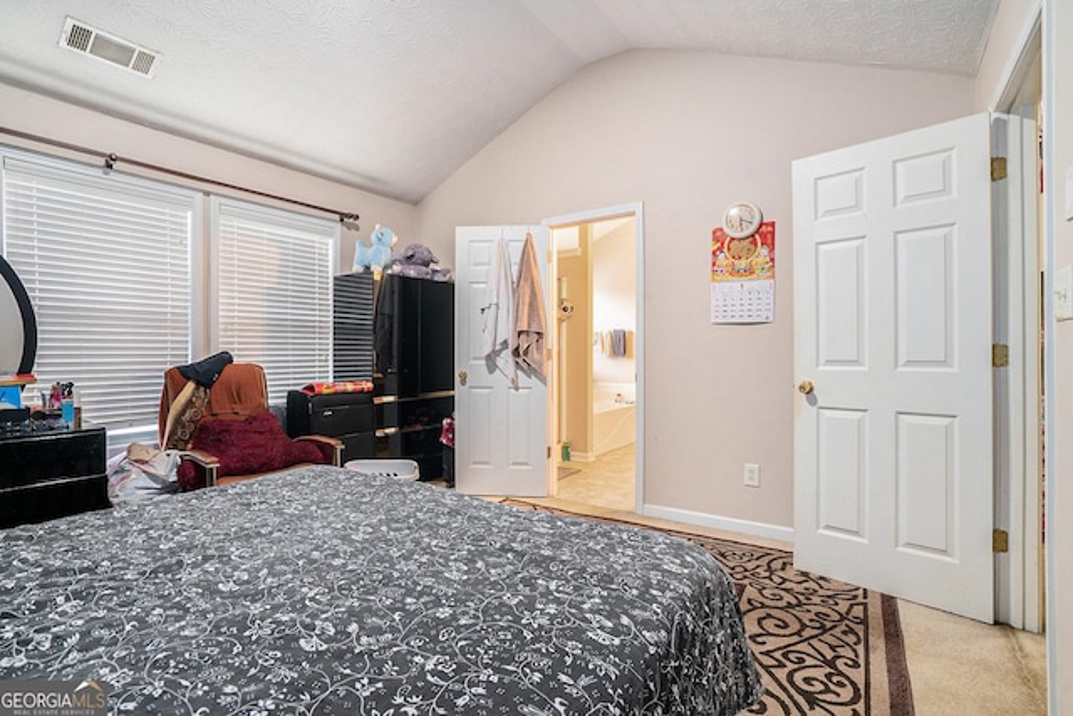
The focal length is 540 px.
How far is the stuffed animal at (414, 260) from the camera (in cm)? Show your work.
Endpoints: (391, 261), (438, 261)
Physical size: about 36.5 cm
Size in the image = 438 - 391 = 47 px
Depth = focal length * physical size / size in the image = 540 * 36.5 / 47 = 419.4 cm
